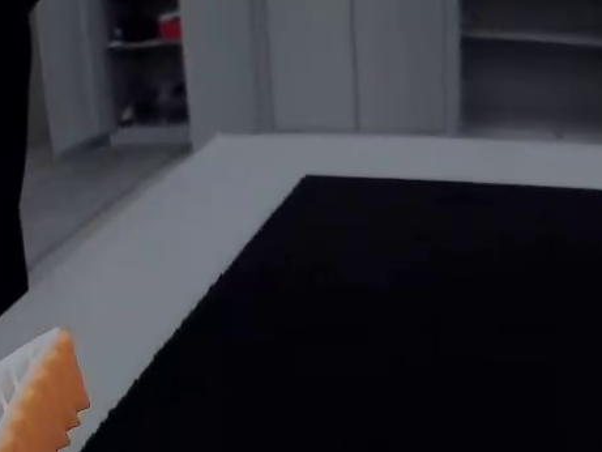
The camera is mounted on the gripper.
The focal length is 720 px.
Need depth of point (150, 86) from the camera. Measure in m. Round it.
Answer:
4.3
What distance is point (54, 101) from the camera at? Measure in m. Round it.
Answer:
3.6
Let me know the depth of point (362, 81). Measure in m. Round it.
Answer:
3.6
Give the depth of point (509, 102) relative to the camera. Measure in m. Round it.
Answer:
3.7
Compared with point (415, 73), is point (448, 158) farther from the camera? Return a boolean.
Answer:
false
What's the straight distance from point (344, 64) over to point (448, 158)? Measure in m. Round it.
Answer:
2.6
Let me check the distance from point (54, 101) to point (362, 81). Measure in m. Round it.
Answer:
1.7
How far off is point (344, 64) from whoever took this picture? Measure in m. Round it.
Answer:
3.5
